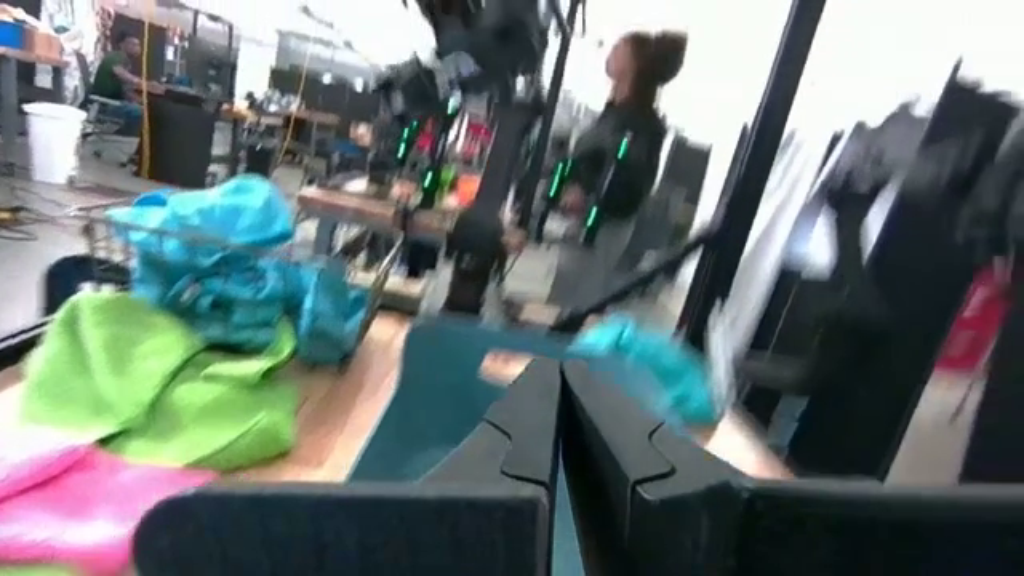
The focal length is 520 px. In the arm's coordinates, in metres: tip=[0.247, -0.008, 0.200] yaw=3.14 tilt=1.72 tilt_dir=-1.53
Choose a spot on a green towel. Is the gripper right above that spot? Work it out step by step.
Green towel: pixel (183, 405)
Going straight down, the gripper lands: below the image
Offset right in the image: about -0.239 m
Offset up in the image: about 0.280 m
Image right, in the arm's axes = (cos(yaw), sin(yaw)) = (cos(3.14), sin(3.14)) = (-1.000, 0.002)
Image up, in the arm's axes = (-sin(yaw), cos(yaw)) = (-0.002, -1.000)
Move = offset right * image right + offset up * image up = -0.239 * (-1.000, 0.002) + 0.280 * (-0.002, -1.000) = (0.238, -0.280) m
Target = tip + move = (0.247, -0.008) + (0.238, -0.280) = (0.485, -0.288) m
Length of the move = sqrt(0.238^2 + (-0.280)^2) = 0.367 m
Lined up (within 0.02 m)? 0.367 >= 0.02, so no
